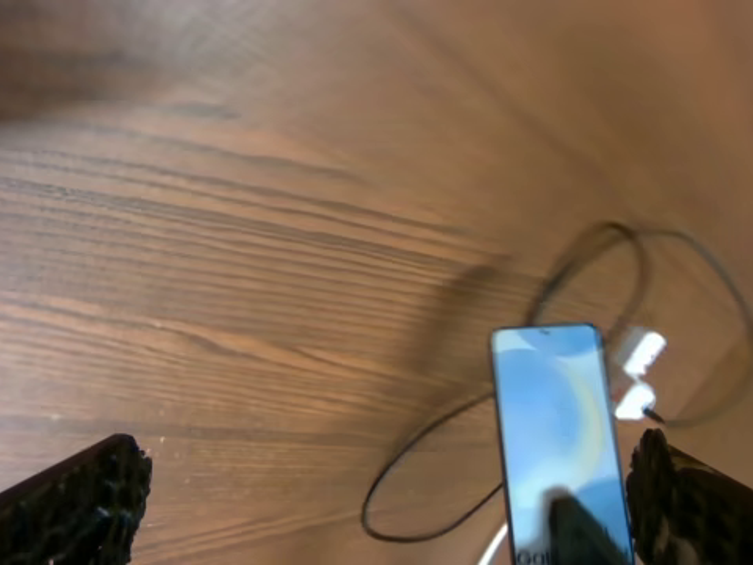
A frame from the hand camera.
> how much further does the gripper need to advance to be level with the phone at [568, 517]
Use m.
0.147
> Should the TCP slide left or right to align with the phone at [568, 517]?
right
